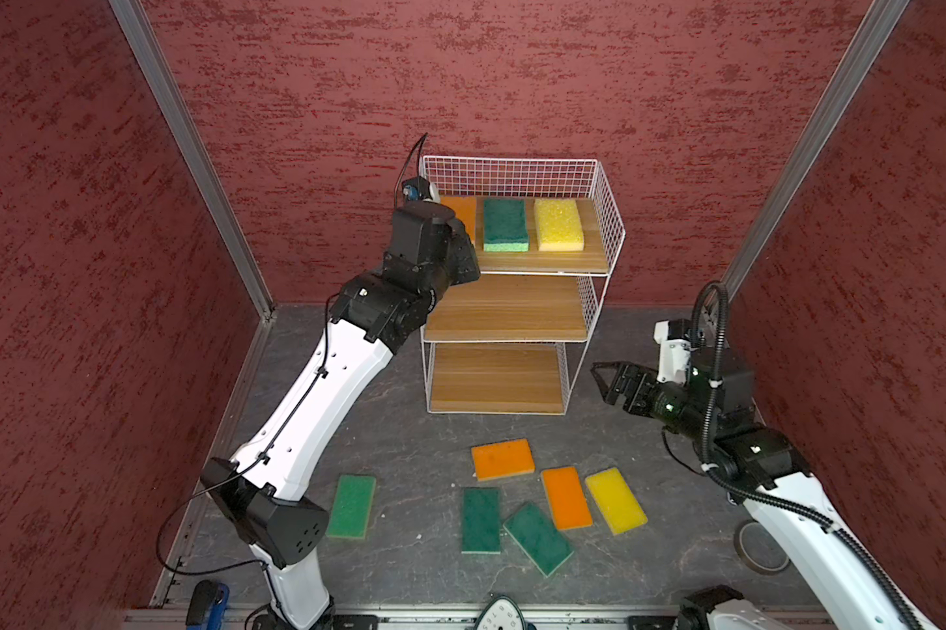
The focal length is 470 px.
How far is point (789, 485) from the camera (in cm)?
49.0
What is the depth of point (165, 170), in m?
0.870
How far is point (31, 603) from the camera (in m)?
0.615
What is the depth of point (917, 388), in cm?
71.1
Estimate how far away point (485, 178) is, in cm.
91.3
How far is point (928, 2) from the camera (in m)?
0.694
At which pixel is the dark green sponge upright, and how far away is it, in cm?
(481, 504), 89.0 cm
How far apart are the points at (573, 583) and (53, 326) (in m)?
0.880
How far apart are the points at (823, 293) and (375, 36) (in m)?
0.933
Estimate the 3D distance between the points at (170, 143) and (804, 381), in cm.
132.4
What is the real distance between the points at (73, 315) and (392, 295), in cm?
51.2
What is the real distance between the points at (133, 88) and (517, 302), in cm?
74.7
